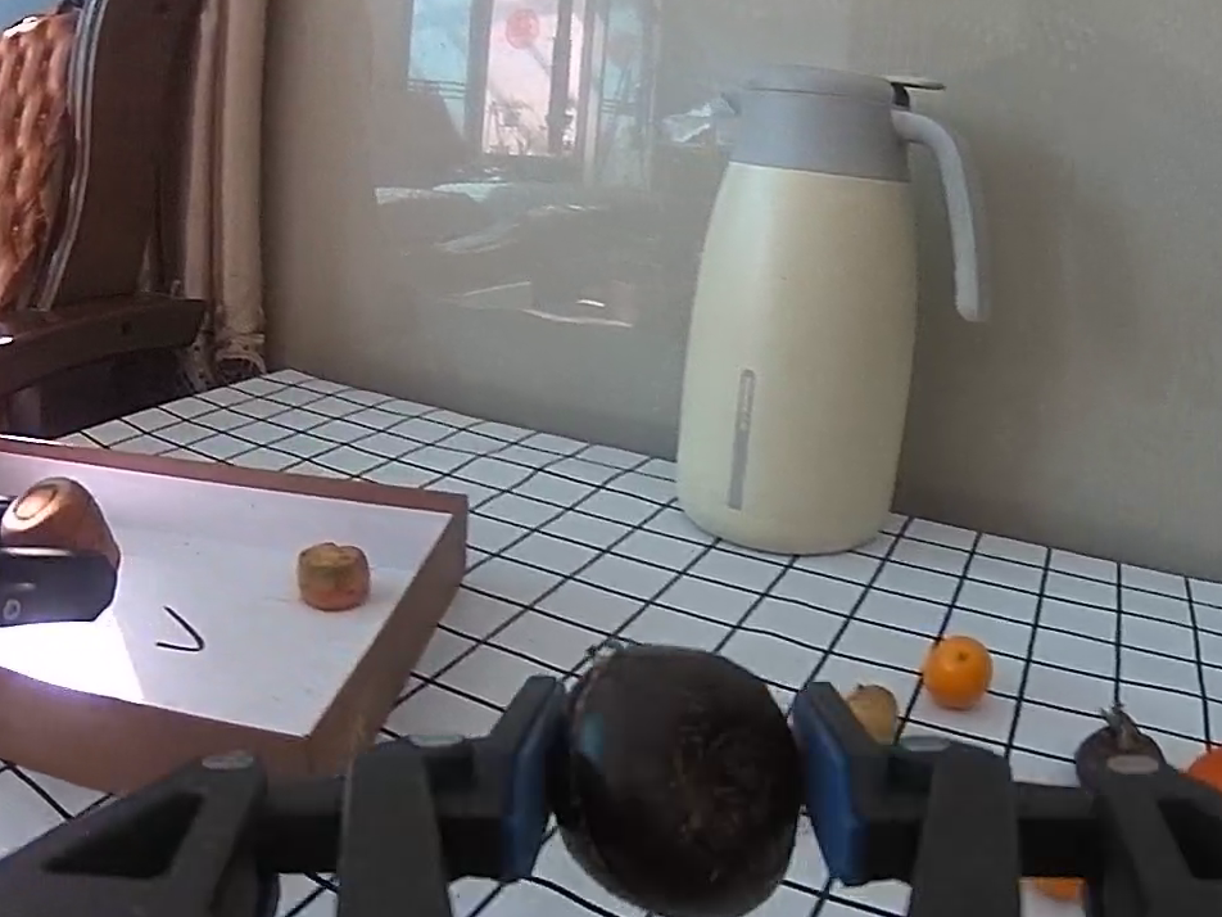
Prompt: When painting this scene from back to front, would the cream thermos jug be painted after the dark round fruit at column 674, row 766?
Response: no

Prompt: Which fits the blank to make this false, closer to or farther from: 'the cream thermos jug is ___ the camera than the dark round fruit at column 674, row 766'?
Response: closer to

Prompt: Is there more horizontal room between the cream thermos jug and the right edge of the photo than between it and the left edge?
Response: no

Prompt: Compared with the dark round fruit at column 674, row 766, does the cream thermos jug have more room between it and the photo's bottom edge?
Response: yes

